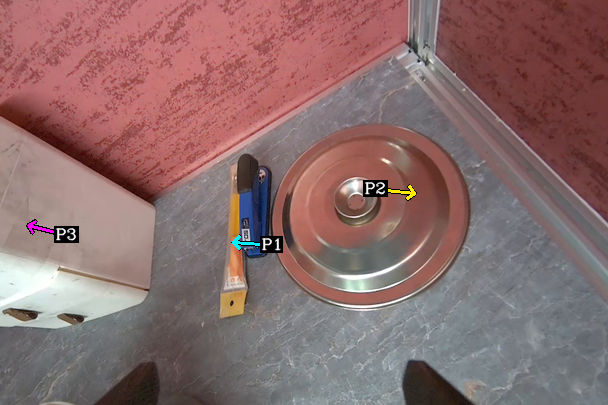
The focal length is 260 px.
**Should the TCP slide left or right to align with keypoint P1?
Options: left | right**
left

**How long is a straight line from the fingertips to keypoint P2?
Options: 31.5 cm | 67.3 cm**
31.5 cm

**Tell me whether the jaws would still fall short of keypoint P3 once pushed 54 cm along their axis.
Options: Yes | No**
No

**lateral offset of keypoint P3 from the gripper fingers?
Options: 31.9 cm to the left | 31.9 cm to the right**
31.9 cm to the left

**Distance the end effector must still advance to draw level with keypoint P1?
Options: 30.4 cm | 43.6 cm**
30.4 cm

